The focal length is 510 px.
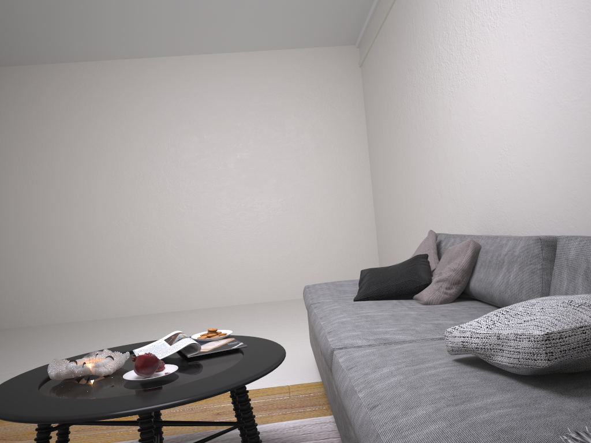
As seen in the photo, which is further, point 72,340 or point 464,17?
point 72,340

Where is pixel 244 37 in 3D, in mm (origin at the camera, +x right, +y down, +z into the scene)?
(-850, -2195, 6067)

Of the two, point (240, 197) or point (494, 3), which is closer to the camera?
point (494, 3)

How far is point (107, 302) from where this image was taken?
20.8 feet

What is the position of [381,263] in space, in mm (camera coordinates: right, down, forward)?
(829, 524, 6496)

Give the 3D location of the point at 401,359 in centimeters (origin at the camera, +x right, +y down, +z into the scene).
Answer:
(25, 40, 149)

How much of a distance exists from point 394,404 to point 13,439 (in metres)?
2.11

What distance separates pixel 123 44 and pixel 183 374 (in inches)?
211

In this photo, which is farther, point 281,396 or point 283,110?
point 283,110

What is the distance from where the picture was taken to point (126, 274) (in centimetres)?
637

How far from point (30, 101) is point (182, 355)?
5.73 m

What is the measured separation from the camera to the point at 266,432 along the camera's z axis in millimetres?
2169

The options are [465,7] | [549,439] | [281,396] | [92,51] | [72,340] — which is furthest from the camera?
[92,51]

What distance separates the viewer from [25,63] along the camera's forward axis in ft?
20.5

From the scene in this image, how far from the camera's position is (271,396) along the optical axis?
2677 mm

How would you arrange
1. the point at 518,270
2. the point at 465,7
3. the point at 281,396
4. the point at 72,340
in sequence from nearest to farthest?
1. the point at 518,270
2. the point at 281,396
3. the point at 465,7
4. the point at 72,340

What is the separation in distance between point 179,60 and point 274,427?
5404mm

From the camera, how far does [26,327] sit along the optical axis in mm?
6155

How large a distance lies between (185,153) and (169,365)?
5095 mm

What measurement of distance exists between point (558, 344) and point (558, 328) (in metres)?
0.04

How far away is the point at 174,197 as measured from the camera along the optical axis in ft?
21.1

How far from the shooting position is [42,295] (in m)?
6.29

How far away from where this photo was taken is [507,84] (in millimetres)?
2757
